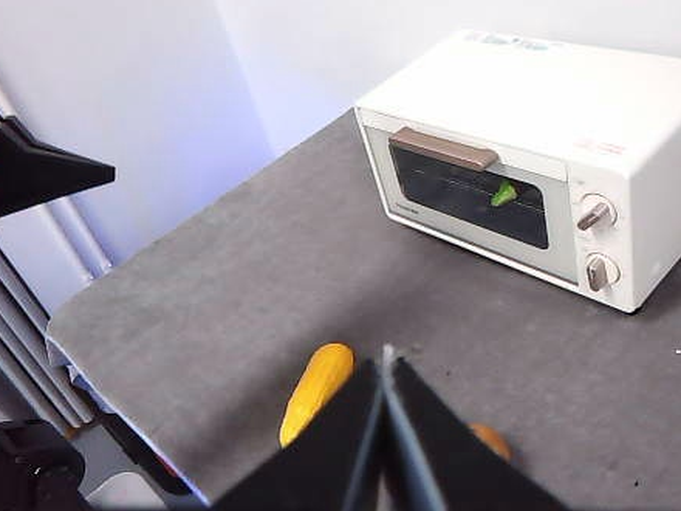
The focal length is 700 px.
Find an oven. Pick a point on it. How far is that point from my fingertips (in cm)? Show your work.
Where the fingertips would meet: pixel (386, 374), depth ≈ 13.4 cm
Oven: pixel (547, 166), depth ≈ 66.8 cm
Ahead = object depth − fingertip depth = 66.8 − 13.4 = 53.4 cm
Right of the fingertips ≈ 15.4 cm
Down from the fingertips ≈ -9.6 cm
Total distance = √(ahead² + right² + down²) = √(53.4² + 15.4² + (-9.6)²) = 56.4 cm
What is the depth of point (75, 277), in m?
1.66
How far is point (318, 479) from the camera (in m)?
0.09
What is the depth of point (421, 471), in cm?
8.9
